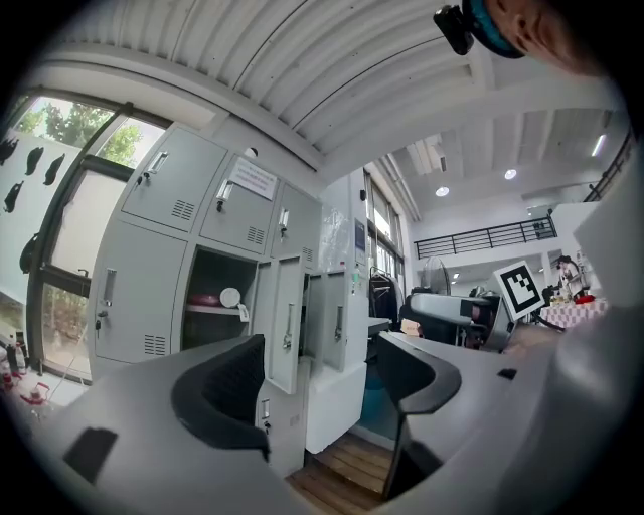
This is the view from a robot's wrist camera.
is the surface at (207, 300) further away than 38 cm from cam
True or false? true
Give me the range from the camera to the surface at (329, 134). 138.8 cm
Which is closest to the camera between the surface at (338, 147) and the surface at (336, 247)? the surface at (336, 247)
